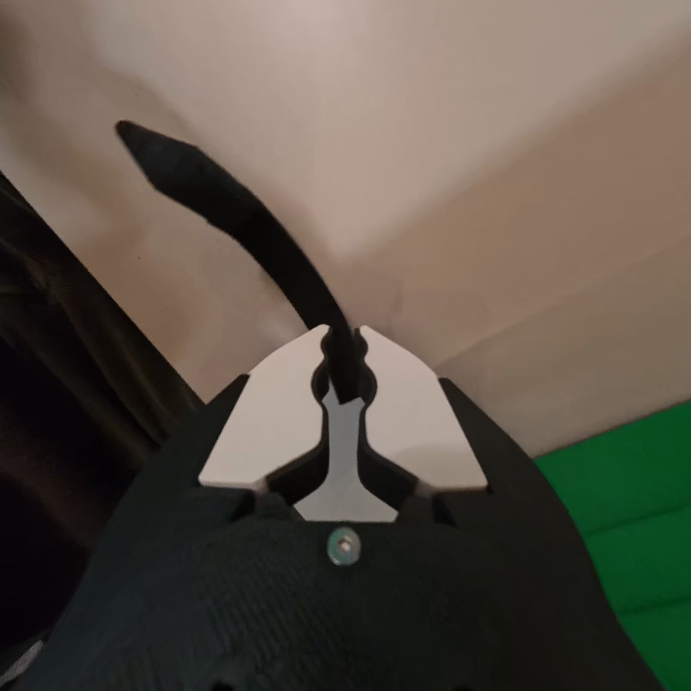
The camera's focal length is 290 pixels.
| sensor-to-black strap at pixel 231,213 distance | 0.12 m |
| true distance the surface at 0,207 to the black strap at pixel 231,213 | 0.22 m |
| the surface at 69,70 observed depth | 0.14 m |
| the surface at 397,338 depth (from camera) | 0.15 m |
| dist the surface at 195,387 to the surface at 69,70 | 0.16 m |
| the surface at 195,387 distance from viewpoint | 0.17 m |
